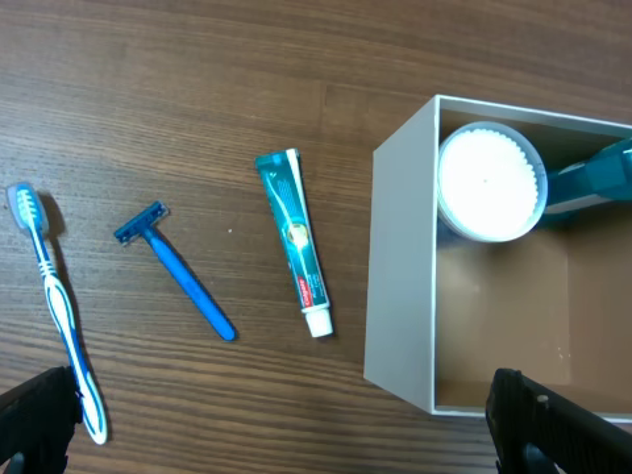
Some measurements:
Guess how far the point at column 428, row 320 is from the lens.
=> ~24.2 cm
How much distance lies between the point at column 332, row 21 and the point at column 428, row 320, point to point?
=> ~27.0 cm
Judging from the image, how far is the point at column 249, row 448 from the point at column 219, row 152?
=> ~22.3 cm
Who is nearer to the camera, the point at column 249, row 448 or the point at column 332, row 21?
=> the point at column 249, row 448
How far into the scene is the point at column 603, row 244, counting from the camera?
=> ~35.8 cm
Taking depth into account, what's the distance between the point at column 507, row 331 and the point at column 603, row 244?
=> ~10.2 cm
